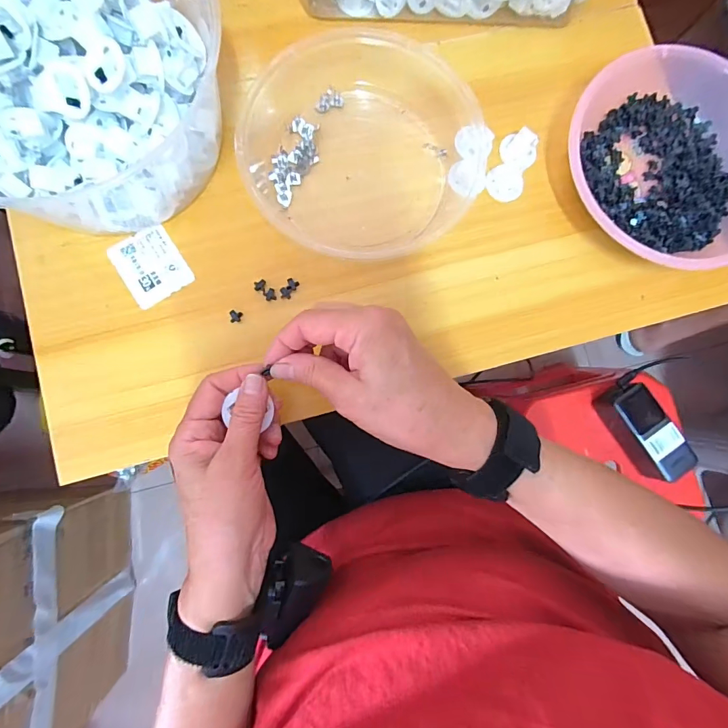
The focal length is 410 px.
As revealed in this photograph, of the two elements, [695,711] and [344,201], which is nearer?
[695,711]

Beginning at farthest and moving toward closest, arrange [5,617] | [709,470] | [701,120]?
[709,470]
[5,617]
[701,120]

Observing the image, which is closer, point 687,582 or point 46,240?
point 687,582

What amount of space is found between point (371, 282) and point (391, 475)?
0.197m

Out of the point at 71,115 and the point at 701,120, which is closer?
the point at 71,115

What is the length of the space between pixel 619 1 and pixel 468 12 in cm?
15.8

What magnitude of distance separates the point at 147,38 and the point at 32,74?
8.5 cm

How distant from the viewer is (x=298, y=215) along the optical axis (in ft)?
1.132

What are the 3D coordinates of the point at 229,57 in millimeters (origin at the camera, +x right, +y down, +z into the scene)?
(-118, -268, 350)

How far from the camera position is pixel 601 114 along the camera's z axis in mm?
369

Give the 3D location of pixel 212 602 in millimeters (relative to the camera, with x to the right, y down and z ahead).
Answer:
(-86, 135, 228)

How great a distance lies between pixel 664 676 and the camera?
18.9 centimetres

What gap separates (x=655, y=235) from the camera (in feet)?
1.145

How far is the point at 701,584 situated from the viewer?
23.0 centimetres

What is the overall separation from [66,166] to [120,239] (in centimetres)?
6.3

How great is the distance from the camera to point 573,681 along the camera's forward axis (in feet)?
0.648

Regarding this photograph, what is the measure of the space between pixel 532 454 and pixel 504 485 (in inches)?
1.02

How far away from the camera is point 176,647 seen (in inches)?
9.01

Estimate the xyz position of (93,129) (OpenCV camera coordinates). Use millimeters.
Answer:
(-195, -169, 287)

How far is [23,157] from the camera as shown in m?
0.297

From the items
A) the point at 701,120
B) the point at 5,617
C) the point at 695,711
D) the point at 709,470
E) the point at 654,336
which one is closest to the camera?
the point at 695,711

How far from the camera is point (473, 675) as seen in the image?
0.218 meters

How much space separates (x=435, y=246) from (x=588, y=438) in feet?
1.371
